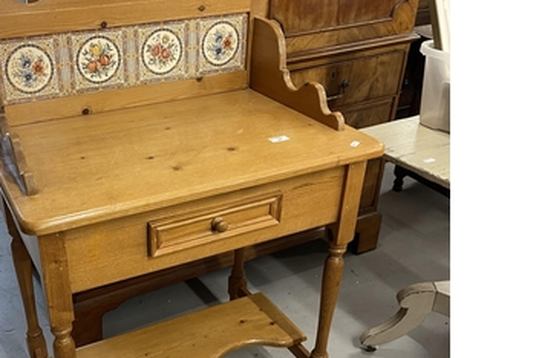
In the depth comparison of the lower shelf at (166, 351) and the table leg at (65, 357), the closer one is the table leg.
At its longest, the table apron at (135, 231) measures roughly 0.59m.
